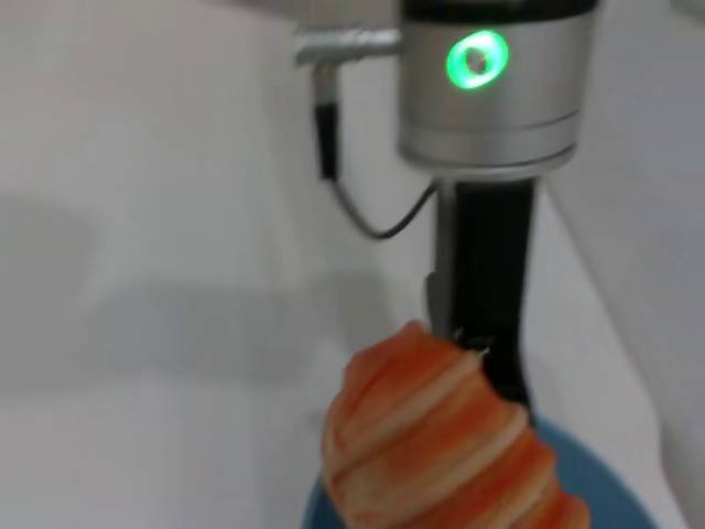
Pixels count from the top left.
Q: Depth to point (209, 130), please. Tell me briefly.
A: Roughly 46.7 cm from the viewpoint.
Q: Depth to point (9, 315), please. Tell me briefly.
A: 33.2 cm or so.
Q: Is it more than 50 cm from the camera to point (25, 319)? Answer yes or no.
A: no
